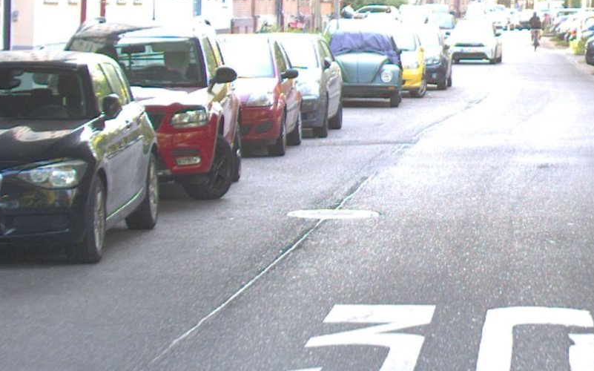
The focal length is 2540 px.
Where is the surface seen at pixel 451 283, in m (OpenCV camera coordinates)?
(1.01, 0.63, 16.59)

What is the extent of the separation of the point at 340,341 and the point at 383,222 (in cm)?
776

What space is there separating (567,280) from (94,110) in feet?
16.6

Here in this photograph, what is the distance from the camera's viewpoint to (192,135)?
74.6ft

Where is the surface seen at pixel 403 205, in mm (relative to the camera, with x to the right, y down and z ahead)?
(956, 174, 22884)

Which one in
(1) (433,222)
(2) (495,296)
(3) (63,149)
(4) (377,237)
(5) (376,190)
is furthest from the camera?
(5) (376,190)

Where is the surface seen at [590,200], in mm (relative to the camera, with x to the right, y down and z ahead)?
(2692, 143, 23246)

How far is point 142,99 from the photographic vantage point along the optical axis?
19838mm

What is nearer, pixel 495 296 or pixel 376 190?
pixel 495 296

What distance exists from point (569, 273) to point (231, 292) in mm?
2430

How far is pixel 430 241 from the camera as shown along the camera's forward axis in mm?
19431

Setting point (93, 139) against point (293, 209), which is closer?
point (93, 139)

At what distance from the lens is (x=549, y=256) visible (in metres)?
18.1

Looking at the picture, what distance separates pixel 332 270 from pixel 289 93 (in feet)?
43.1

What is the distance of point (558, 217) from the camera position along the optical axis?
21488mm

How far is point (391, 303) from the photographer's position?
15.4 m

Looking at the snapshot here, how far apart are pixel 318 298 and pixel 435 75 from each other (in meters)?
36.9

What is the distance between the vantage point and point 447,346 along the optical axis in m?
13.3

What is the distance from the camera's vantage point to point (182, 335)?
13828 millimetres

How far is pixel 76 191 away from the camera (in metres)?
17.2

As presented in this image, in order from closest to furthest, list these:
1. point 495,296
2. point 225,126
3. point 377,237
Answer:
point 495,296, point 377,237, point 225,126

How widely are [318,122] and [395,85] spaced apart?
1388 cm
